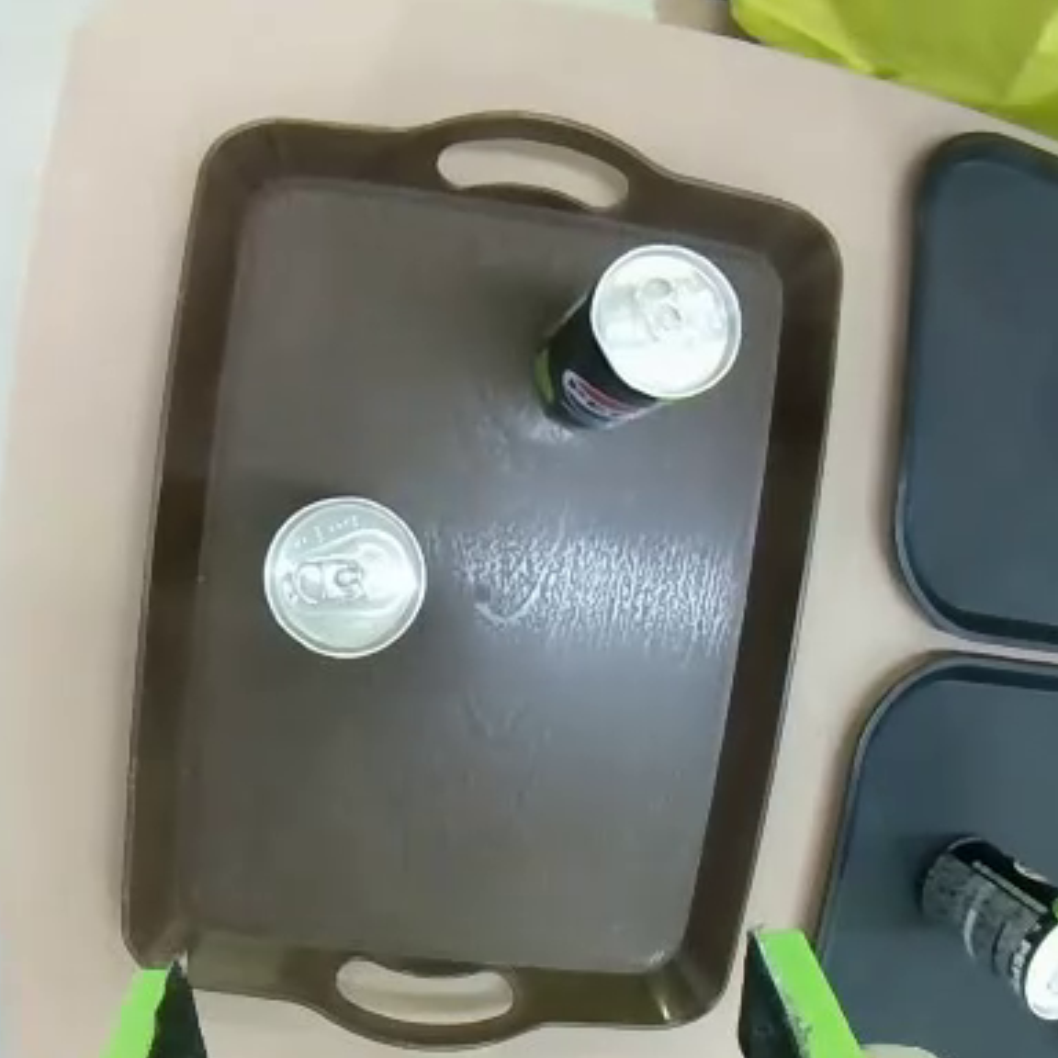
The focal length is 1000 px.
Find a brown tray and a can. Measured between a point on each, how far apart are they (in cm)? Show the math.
Brown tray: at (522, 792), depth ≈ 45.9 cm
Can: at (651, 337), depth ≈ 31.3 cm
Difference in the image plane ≈ 17.0 cm
Depth difference = 45.9 - 31.3 = 14.6 cm
Total distance = sqrt(difference in the image plane^2 + depth difference^2) = sqrt(17.0^2 + 14.6^2) = 22.4 cm
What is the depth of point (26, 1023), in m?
0.47
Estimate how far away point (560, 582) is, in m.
0.44
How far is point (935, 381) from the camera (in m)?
0.44
